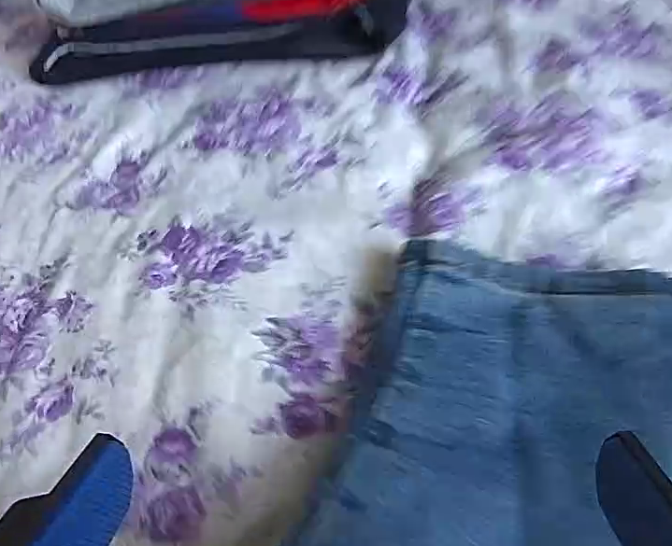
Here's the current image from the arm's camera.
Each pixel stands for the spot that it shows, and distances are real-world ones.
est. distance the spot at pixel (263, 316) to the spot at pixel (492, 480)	10.2 centimeters
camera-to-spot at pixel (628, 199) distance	24.7 centimeters
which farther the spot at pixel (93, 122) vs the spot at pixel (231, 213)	the spot at pixel (93, 122)
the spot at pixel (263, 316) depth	21.2 centimeters
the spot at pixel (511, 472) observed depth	15.3 centimeters
